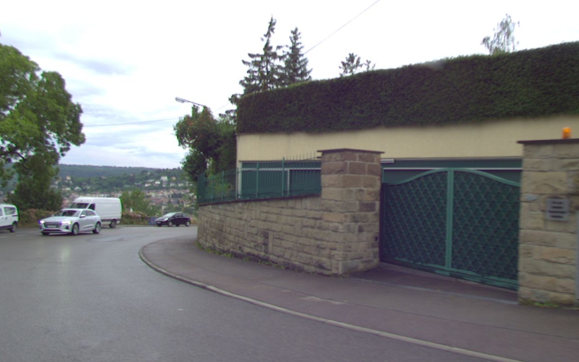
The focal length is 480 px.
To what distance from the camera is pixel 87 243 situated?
104 ft

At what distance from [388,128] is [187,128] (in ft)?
34.3

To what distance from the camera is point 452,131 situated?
1320 cm

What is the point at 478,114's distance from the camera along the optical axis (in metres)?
12.5

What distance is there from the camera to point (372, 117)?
14779 mm

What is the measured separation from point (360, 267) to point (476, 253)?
259 cm

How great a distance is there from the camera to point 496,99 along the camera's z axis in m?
12.2

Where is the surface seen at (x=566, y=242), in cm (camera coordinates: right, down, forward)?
(393, 85, 652)

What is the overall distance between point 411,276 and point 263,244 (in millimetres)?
4402

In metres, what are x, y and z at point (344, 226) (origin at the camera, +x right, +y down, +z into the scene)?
(1.19, 0.94, 10.12)

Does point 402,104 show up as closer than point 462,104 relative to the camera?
No

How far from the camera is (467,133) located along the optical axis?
509 inches

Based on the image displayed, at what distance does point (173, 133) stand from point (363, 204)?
44.9ft

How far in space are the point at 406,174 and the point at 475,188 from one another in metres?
5.48

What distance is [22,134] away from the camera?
3003 centimetres

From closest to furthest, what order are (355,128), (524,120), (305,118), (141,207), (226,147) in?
(524,120) → (355,128) → (305,118) → (226,147) → (141,207)

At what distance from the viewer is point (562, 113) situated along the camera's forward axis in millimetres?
11193

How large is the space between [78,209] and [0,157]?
6742 millimetres

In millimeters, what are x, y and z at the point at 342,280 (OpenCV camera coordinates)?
(1138, 2056, 10079)

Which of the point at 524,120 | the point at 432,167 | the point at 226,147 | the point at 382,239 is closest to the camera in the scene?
the point at 382,239

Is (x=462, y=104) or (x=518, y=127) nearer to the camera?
(x=518, y=127)

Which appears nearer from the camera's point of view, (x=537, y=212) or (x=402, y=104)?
(x=537, y=212)

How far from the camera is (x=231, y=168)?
19.4m
